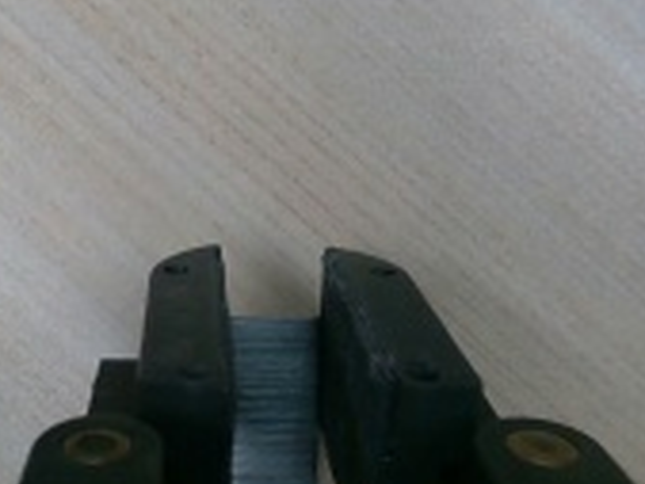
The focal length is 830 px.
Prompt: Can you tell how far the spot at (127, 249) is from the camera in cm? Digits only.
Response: 11.7

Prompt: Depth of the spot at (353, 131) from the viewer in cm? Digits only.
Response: 11.9

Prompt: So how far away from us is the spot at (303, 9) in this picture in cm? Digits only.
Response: 11.9

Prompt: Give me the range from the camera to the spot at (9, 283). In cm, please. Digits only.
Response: 11.5

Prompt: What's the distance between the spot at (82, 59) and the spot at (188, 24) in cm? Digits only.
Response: 1.6

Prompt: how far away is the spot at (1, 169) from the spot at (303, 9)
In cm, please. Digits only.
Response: 4.9

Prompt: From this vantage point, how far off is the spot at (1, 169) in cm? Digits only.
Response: 11.5

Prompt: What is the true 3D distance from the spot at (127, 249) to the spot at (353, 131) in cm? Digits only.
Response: 3.6

